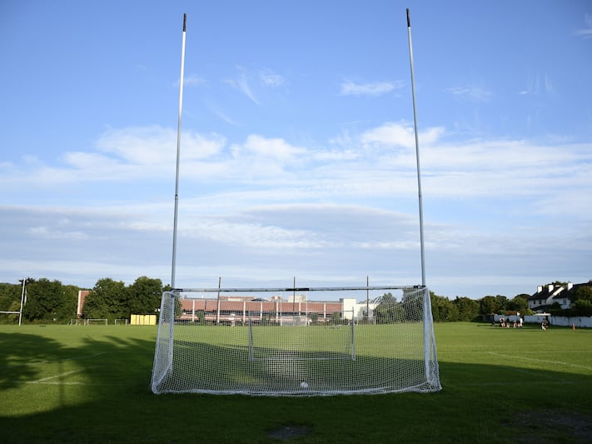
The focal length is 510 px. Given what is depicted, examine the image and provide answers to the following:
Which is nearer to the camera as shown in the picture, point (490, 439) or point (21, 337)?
point (490, 439)

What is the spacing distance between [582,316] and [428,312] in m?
49.9

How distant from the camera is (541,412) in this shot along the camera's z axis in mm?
9027

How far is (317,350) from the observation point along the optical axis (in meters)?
17.2

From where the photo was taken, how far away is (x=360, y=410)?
9382 mm

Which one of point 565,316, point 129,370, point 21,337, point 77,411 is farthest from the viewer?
point 565,316

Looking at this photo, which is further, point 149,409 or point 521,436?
point 149,409

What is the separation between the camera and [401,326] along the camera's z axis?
583 inches

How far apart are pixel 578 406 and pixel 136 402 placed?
8.51 meters

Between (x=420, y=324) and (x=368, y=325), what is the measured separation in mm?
1707

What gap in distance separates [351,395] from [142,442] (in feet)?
16.9

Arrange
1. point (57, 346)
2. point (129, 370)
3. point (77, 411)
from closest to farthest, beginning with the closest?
point (77, 411)
point (129, 370)
point (57, 346)

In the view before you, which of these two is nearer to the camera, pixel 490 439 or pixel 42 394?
pixel 490 439

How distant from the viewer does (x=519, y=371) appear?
14.7m

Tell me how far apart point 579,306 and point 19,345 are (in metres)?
52.7

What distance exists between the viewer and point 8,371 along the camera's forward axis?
14875 millimetres

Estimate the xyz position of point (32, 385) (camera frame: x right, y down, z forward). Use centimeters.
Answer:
(-638, 397, 1234)

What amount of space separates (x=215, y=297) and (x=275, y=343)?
2868 mm

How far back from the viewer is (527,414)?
8888 millimetres

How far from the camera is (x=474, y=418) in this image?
853 cm

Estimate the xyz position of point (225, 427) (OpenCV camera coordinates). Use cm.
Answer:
(-112, 327, 806)

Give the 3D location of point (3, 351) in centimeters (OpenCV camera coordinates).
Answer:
(-1189, 530, 2069)

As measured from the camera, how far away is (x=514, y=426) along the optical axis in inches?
317
